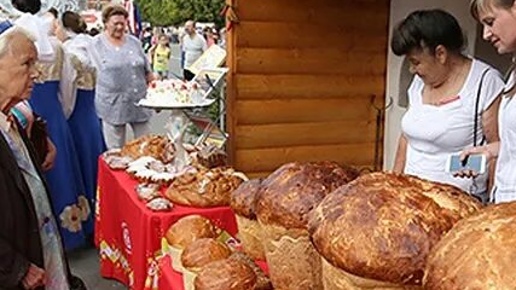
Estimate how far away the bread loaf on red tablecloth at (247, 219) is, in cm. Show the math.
Endpoints: (250, 179), (252, 258)
Real size ≈ 32.7 cm
Apparent size = √((252 − 250)² + (258 − 179)²) = 79 px
Focal length ≈ 550 px
Distance from the camera = focal length × real size ÷ apparent size = 550 × 32.7 ÷ 79 = 227.7 cm
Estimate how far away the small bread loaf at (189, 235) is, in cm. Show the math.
Endpoints: (171, 265), (215, 225)
Real size ≈ 27.0 cm
Apparent size = √((215 − 171)² + (265 − 225)²) = 59 px
Distance from the camera = focal length × real size ÷ apparent size = 550 × 27.0 ÷ 59 = 251.7 cm
